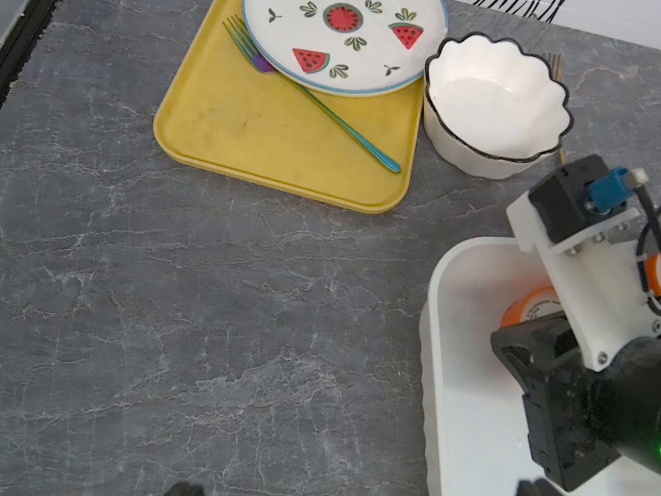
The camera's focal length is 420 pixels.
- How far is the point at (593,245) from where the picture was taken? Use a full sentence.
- The estimated depth of the point at (593,245) from the camera is 20.3cm.
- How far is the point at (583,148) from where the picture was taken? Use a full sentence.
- The estimated depth of the point at (583,148) from the camera is 41.9cm.
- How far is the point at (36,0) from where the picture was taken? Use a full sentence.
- The estimated depth of the point at (36,0) from the camera is 48.9cm.
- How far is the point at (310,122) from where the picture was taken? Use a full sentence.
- The estimated depth of the point at (310,122) from the camera is 39.6cm.
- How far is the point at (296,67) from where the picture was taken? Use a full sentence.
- The estimated depth of the point at (296,67) from the camera is 40.6cm.
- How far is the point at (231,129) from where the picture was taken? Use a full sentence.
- The estimated depth of the point at (231,129) from the camera is 38.5cm.
